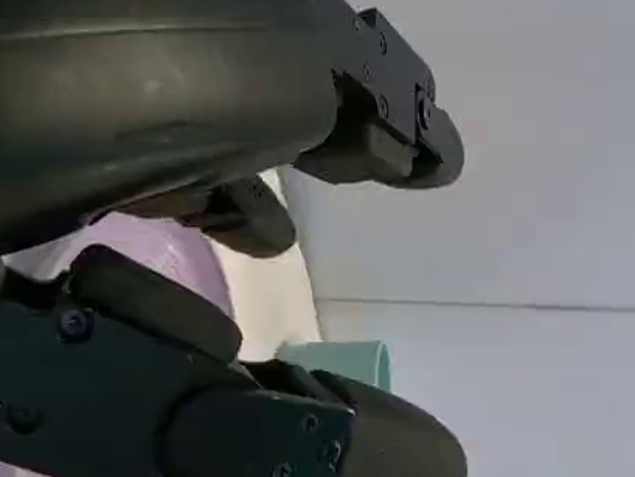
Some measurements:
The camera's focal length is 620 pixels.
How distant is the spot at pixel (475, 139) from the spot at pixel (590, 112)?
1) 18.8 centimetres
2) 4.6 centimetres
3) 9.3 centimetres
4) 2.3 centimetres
3
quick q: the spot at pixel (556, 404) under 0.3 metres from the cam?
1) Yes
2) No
2
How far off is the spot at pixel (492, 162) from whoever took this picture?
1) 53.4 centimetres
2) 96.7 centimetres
1
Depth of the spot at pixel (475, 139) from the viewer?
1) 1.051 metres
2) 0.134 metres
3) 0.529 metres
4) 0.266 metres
3
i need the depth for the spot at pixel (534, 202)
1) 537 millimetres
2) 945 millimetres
1
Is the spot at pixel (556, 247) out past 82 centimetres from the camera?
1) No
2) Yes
1
